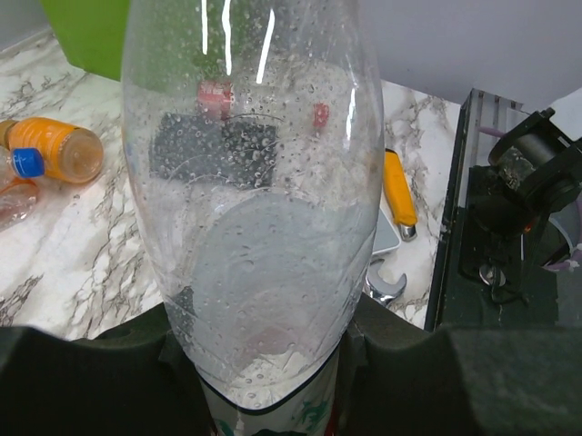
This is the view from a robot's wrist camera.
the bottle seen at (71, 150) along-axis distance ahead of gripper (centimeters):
22.8
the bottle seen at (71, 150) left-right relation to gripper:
left
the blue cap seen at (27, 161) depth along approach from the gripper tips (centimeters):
19.4
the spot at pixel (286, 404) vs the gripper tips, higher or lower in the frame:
lower
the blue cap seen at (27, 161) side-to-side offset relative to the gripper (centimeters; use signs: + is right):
-26.1
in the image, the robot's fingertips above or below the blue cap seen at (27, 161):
below
